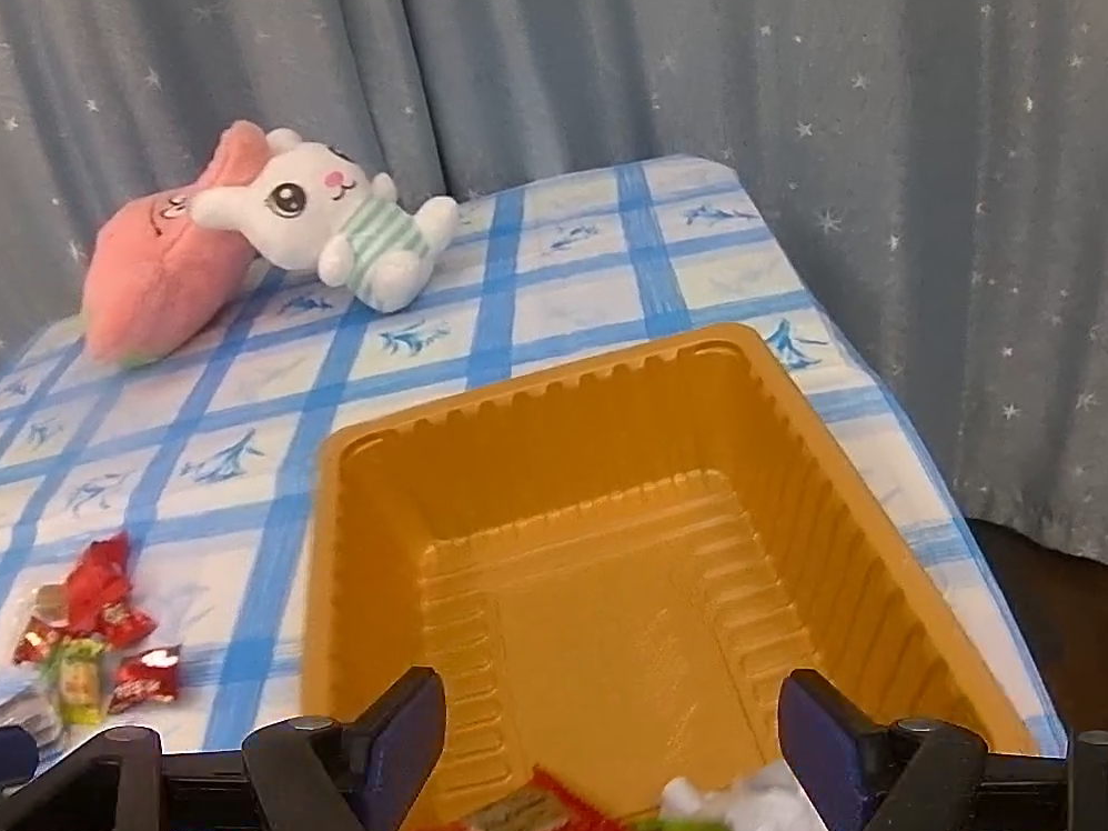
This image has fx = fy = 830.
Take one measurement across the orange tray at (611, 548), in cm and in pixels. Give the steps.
True size ~ 21.1 cm
Edge pixels: (306, 631), (899, 534)
Size in the image = sqrt((899 - 306)**2 + (631 - 534)**2) = 601 px
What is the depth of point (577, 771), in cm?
29.6
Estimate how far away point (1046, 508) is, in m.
1.182
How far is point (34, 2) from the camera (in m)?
0.603
